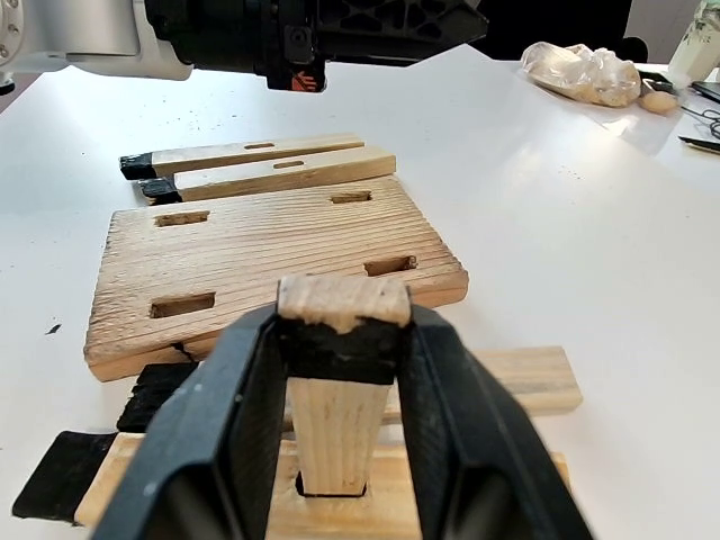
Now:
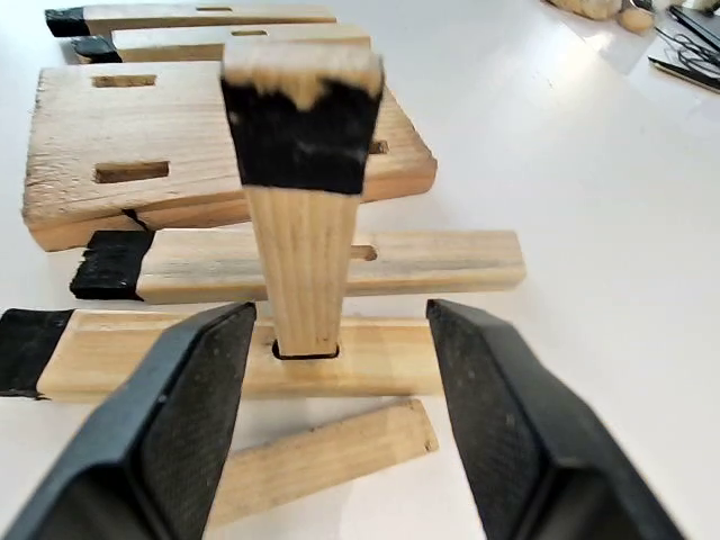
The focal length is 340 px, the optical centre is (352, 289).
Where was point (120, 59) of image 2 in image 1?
[180, 197]
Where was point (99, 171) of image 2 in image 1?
[154, 305]
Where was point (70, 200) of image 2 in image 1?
[126, 337]
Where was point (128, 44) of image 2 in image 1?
[187, 184]
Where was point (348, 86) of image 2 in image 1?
moved
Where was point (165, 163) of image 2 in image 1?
[212, 294]
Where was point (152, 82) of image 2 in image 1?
[205, 218]
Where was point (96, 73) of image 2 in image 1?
[159, 213]
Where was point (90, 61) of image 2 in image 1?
[155, 201]
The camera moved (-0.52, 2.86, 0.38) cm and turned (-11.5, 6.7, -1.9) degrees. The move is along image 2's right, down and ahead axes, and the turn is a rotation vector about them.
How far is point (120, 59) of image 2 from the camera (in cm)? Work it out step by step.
Match in image 1: (180, 197)
Lens distortion: small
Without the rotation = (180, 197) rotated by (11.5, -6.7, 1.9) degrees = (114, 101)
Parallax in y = 101 - 59 = 42 px
Pixels from centre = 101 - 289 = -188 px
Depth = (focal length * move down - pixels from centre * move ahead) / parallax = (340 * 2.86 - (-188) * 0.38) / 42 = (972.4 - (-71.44)) / 42 = 1043.84 / 42 = 24.9 cm
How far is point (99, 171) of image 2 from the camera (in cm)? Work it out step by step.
Match in image 1: (154, 305)
Lens distortion: small
Without the rotation = (154, 305) rotated by (11.5, -6.7, 1.9) degrees = (94, 227)
Parallax in y = 227 - 171 = 56 px
Pixels from centre = 227 - 289 = -62 px
Depth = (focal length * move down - pixels from centre * move ahead) / parallax = (340 * 2.86 - (-62) * 0.38) / 56 = (972.4 - (-23.56)) / 56 = 995.96 / 56 = 17.8 cm
